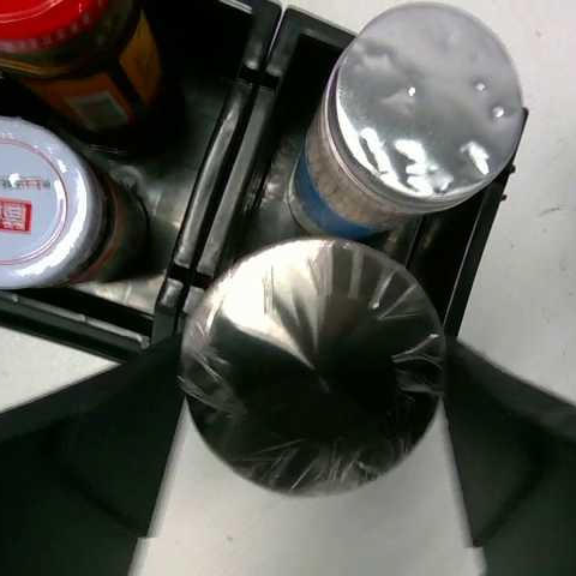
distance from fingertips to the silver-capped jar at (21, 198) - 0.118 meters
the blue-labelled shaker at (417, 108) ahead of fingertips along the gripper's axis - 0.042 meters
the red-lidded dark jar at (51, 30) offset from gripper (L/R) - 0.076 meters to the left
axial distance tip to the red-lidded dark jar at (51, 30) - 0.062 meters
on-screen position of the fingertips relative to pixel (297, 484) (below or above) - above
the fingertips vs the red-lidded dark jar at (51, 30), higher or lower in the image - lower
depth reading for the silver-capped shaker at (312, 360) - 0.116 meters
